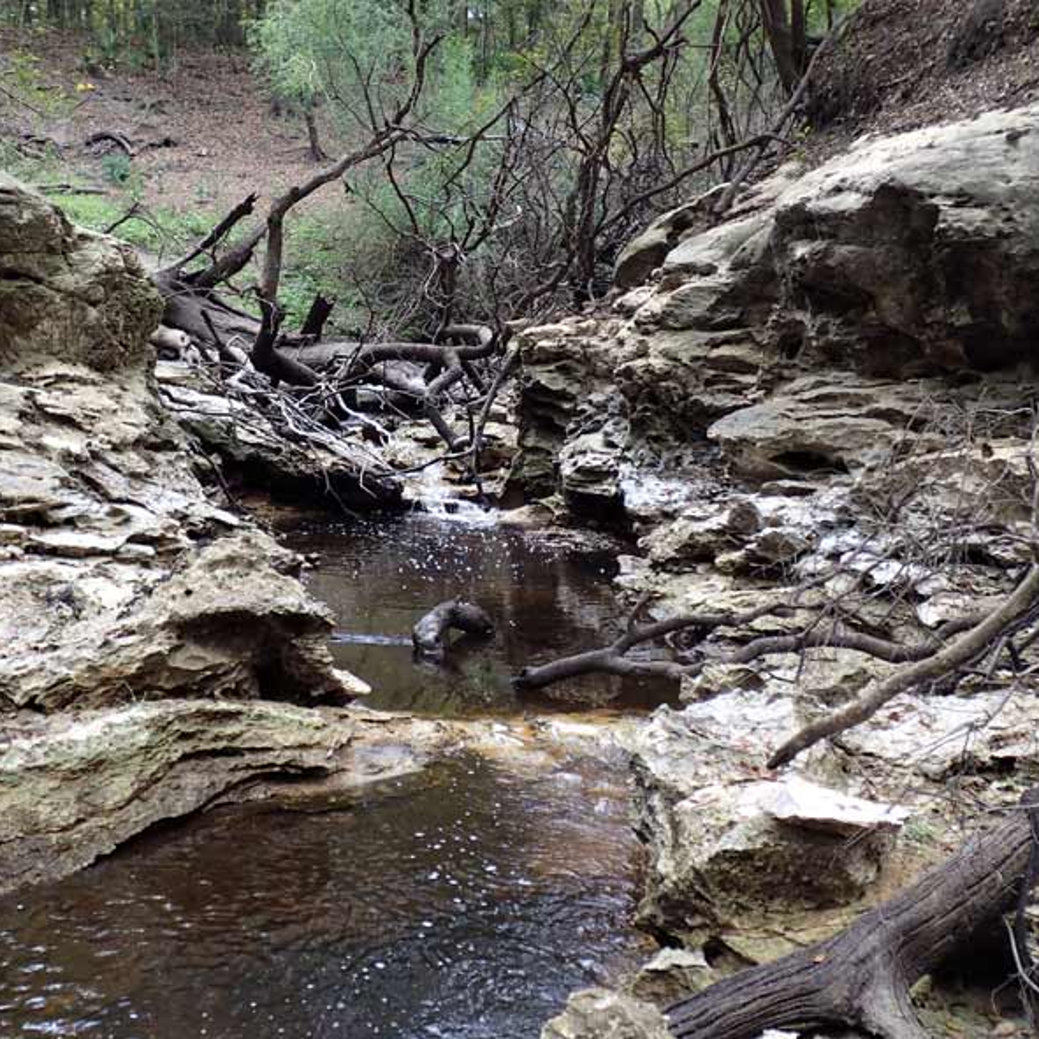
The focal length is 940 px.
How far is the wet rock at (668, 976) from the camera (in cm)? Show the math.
Endpoints: (637, 996), (702, 953)
Real span ≈ 24.6 cm
Apparent span = sqrt((702 - 637)^2 + (996 - 953)^2) = 78 px
Distance from the camera = focal length * real span / apparent span = 940 * 24.6 / 78 = 296.5 cm
